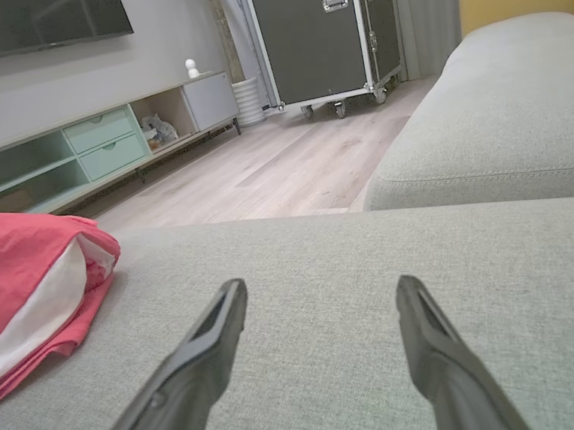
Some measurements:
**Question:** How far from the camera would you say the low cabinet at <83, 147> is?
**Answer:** 2.05 m

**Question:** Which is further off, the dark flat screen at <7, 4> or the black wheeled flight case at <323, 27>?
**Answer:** the black wheeled flight case

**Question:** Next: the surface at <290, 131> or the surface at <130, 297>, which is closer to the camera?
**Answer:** the surface at <130, 297>

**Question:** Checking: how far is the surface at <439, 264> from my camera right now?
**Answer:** 0.24 m

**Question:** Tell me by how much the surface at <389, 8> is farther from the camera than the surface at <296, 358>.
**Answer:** 2.67 m

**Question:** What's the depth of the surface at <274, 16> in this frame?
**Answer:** 2.56 m

